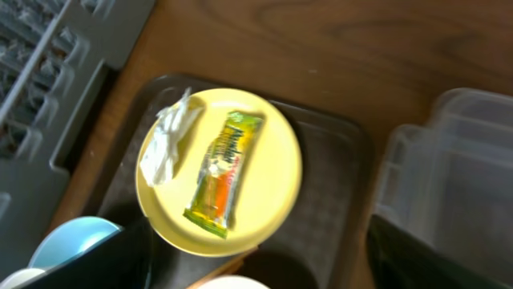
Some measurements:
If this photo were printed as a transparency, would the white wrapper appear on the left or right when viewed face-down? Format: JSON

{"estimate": "right"}

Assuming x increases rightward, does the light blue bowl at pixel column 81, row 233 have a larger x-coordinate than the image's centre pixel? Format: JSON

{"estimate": "no"}

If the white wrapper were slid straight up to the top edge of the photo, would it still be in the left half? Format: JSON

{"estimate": "yes"}

